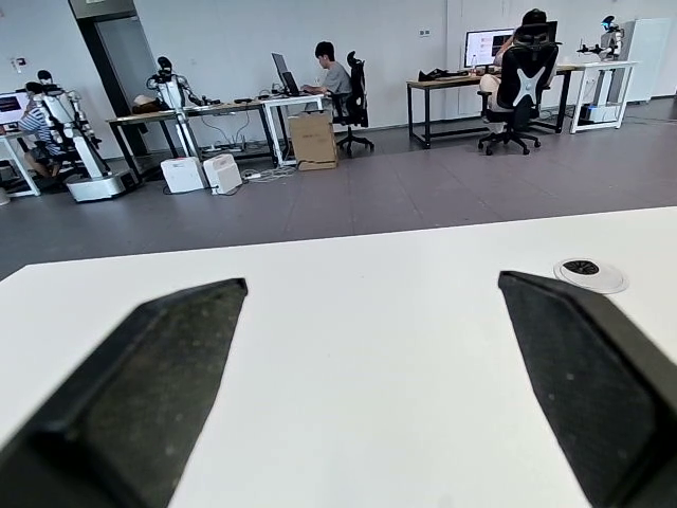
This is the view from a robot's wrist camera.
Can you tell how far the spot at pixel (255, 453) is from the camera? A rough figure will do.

Depth: 207 mm.

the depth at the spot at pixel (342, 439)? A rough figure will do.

Maybe 208 mm.

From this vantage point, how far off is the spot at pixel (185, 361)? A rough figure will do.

The camera is 67 mm from the spot at pixel (185, 361).

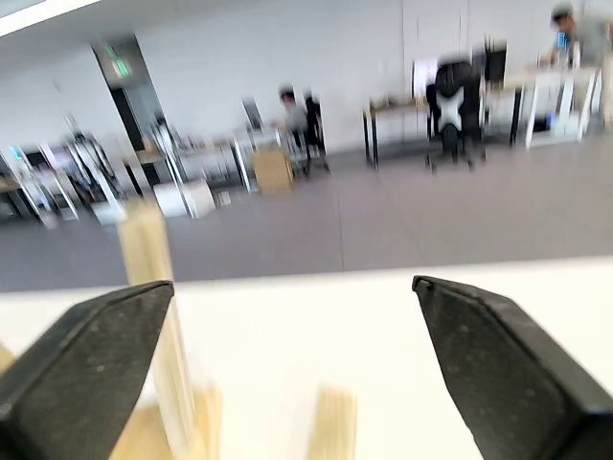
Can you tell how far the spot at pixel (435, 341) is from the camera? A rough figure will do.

Depth: 85 mm.

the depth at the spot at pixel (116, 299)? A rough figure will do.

Maybe 73 mm.

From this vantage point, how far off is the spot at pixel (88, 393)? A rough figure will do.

The camera is 61 mm from the spot at pixel (88, 393).

